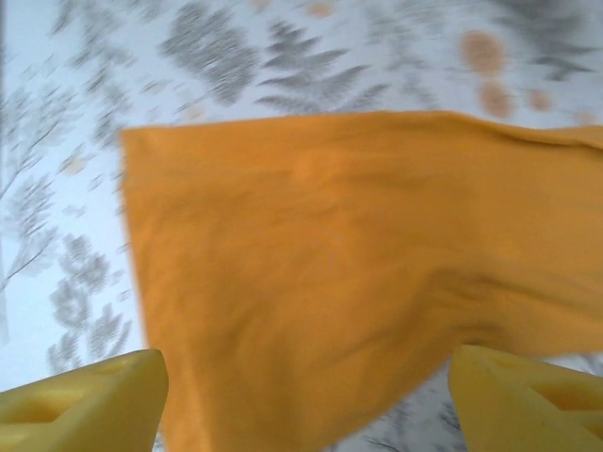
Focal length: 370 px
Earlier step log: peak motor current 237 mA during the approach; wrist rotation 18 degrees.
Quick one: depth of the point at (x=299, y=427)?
0.184m
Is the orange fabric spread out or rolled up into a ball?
The orange fabric is spread out.
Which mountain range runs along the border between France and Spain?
The Pyrenees run along the border between France and Spain.
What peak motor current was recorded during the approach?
237 mA.
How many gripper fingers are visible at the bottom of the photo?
Two gripper fingers.
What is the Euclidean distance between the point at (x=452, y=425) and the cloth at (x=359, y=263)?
0.107m
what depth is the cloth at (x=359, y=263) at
0.210m
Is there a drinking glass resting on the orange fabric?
No, there is not.
